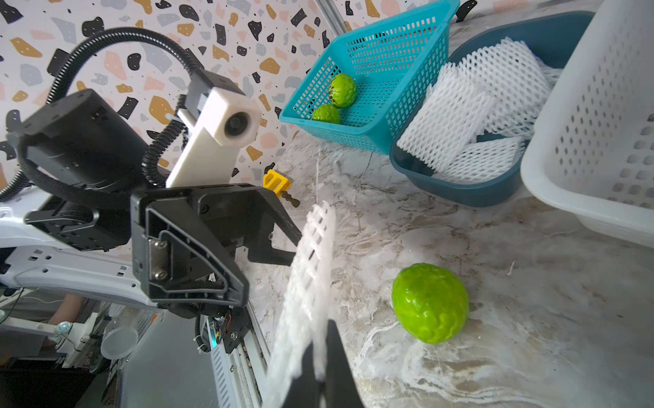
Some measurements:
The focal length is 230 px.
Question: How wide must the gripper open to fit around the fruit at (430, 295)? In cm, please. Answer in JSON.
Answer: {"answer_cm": 7.2}

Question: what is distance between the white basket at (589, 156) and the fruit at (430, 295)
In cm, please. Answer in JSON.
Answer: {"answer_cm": 19.2}

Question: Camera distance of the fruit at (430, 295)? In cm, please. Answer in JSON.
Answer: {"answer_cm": 21.9}

